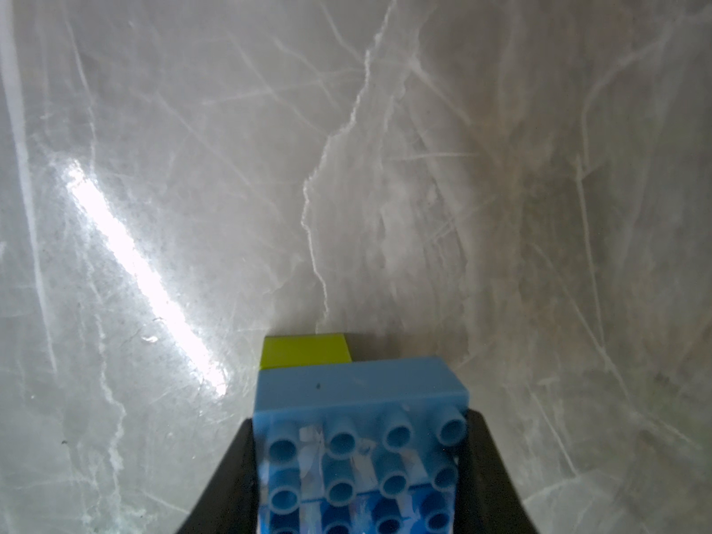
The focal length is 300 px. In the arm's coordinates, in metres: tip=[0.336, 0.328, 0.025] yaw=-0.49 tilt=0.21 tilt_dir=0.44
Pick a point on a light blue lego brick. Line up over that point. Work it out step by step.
Light blue lego brick: pixel (363, 427)
Where the gripper would land: (326, 436)
Error right in the image ≈ 0.010 m
Error up in the image ≈ 0.010 m
Image right, in the arm's axes = (cos(yaw), sin(yaw)) = (cos(-0.49), sin(-0.49)) = (0.882, -0.471)
Image up, in the arm's axes = (-sin(yaw), cos(yaw)) = (0.471, 0.882)
Move = error right * image right + error up * image up = 0.010 * (0.882, -0.471) + 0.010 * (0.471, 0.882) = (0.014, 0.004) m
Goal = tip + move = (0.336, 0.328) + (0.014, 0.004) = (0.350, 0.332) m
Distance to move = sqrt(0.014^2 + 0.004^2) = 0.015 m
Lined up to begin with (within 0.02 m)? 0.015 < 0.02, so yes
